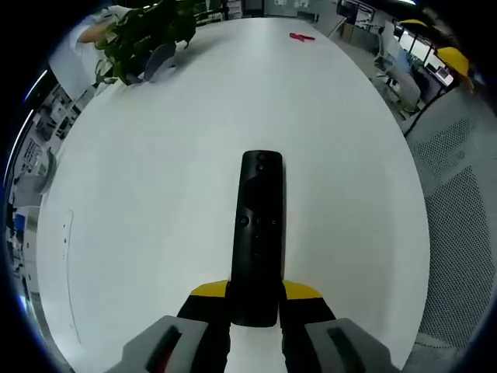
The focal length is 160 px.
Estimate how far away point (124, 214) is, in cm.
14.8
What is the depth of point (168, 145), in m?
0.177
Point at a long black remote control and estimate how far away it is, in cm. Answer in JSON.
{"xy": [254, 287], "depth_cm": 10.1}
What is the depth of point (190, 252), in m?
0.133
